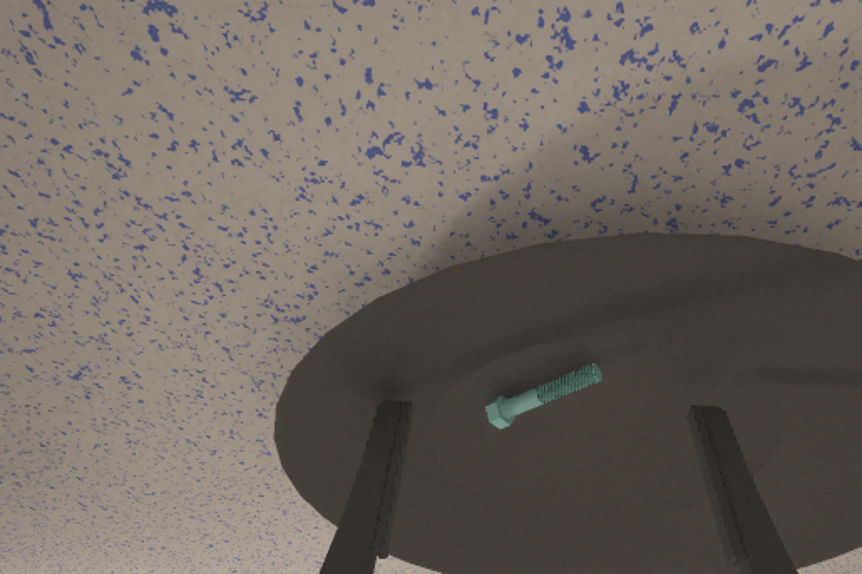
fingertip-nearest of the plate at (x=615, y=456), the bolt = bolt
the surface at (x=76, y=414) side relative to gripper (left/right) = left
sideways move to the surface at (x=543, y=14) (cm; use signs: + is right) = -0.6
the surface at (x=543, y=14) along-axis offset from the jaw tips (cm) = 0.9
